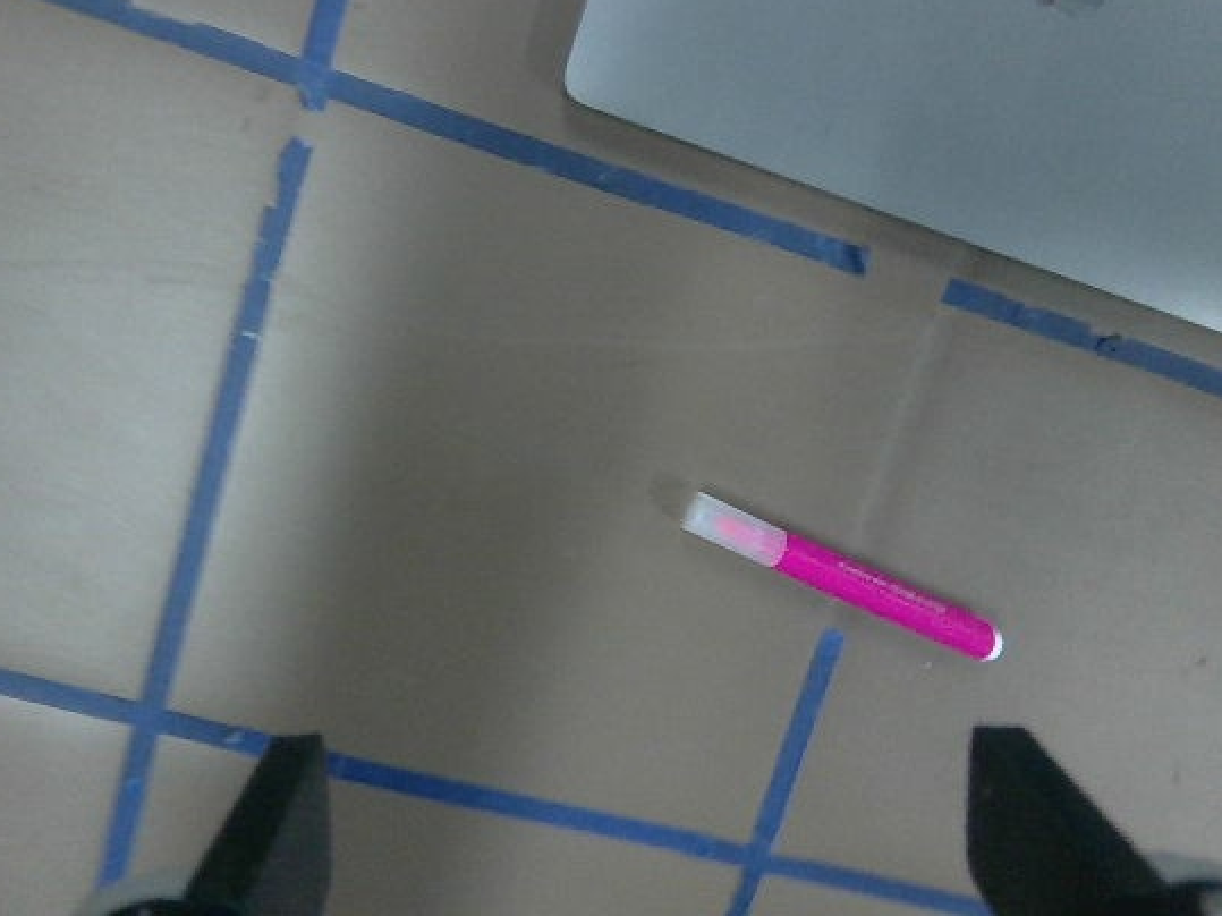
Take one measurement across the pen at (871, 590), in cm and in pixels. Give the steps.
Real size ≈ 14.8 cm
Opposite edges: (686, 508), (1000, 648)
Size in pixels = sqrt((1000 - 686)^2 + (648 - 508)^2) = 344 px
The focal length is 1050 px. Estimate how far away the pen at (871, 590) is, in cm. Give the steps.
Depth = focal length * real size / size in pixels = 1050 * 14.8 / 344 = 45.2 cm
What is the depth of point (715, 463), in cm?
44.0
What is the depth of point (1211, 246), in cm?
43.5
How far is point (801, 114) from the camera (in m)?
0.409
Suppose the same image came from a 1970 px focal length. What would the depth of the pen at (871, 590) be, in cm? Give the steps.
Depth = focal length * real size / size in pixels = 1970 * 14.8 / 344 = 84.8 cm
